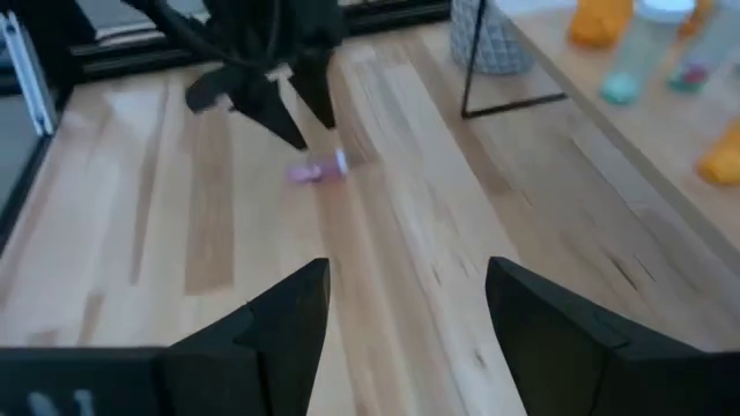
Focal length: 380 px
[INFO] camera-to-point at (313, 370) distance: 9 cm
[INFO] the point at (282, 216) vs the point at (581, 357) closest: the point at (581, 357)
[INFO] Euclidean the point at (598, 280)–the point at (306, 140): 34 cm
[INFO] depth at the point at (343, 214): 39 cm
